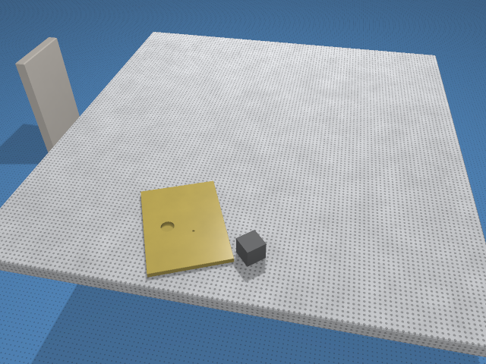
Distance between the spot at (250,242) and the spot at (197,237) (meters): 0.110 meters
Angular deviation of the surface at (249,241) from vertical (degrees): 90 degrees
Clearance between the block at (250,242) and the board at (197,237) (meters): 0.008 meters
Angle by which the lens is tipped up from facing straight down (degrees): 48 degrees
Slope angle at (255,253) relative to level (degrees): 89 degrees
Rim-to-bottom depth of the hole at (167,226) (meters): 0.006 meters
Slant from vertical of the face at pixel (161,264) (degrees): 90 degrees
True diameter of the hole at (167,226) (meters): 0.026 meters
